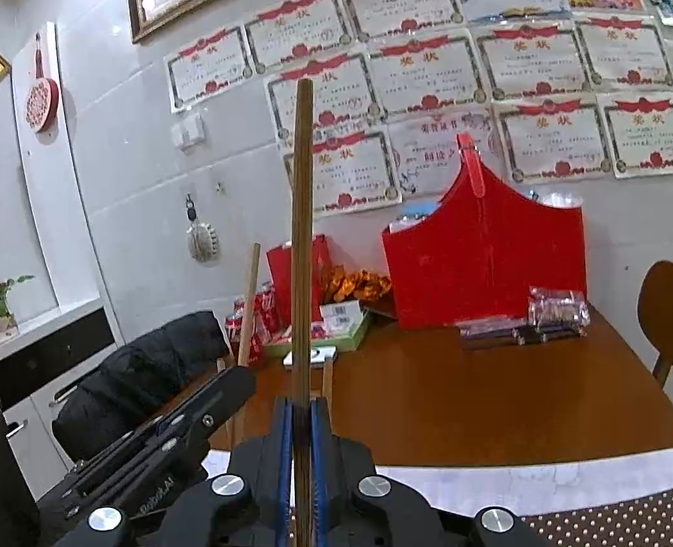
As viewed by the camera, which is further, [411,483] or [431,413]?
[431,413]

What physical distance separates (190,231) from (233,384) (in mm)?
1049

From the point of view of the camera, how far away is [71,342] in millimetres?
1140

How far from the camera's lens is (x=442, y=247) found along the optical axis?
74.2 centimetres

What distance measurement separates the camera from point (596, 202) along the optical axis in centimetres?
79.8

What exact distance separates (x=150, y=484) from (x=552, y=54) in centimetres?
104.9

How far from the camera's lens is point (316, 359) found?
28.44 inches

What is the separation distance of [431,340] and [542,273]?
0.26 m

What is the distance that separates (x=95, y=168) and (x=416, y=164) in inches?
42.60

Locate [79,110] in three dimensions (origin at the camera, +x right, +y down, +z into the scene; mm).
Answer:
(-922, -632, 1150)

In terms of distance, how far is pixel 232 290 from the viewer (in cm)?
114.6

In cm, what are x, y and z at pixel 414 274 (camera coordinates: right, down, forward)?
(15.5, 0.0, 78.2)

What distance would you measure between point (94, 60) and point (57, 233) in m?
0.70

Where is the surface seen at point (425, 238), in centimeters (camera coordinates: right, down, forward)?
(17.1, -6.9, 75.0)

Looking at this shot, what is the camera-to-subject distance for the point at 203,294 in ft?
3.88

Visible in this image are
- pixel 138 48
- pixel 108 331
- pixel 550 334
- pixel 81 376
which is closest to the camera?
pixel 550 334

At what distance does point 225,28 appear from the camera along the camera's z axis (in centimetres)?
93.9

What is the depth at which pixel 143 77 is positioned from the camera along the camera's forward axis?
1048 mm

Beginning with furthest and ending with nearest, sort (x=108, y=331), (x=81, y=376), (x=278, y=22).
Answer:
(x=108, y=331) > (x=81, y=376) > (x=278, y=22)

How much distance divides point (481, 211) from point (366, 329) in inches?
13.61

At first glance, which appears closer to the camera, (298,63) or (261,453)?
(261,453)

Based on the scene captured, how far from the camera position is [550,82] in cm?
76.1
